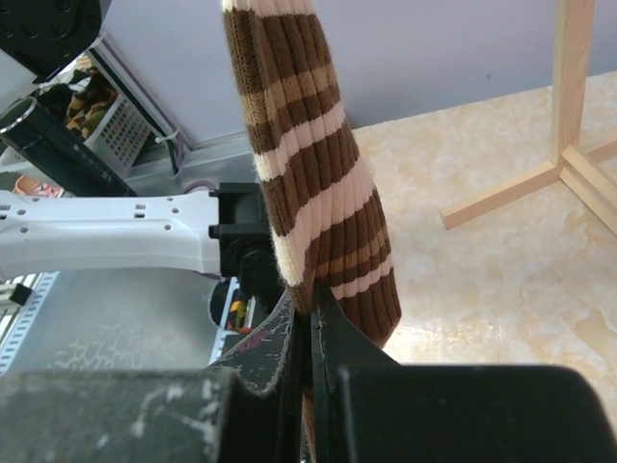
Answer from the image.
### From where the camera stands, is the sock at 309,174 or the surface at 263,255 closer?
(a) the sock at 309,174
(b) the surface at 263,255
a

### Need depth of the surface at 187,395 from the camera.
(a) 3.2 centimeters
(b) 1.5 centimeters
a

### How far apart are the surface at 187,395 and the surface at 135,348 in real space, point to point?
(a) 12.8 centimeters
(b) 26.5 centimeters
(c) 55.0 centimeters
c

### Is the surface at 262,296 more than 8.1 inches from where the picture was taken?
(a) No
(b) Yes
b

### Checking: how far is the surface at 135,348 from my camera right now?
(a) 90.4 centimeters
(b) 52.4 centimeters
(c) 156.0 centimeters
b

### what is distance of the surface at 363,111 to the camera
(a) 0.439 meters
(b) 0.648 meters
b

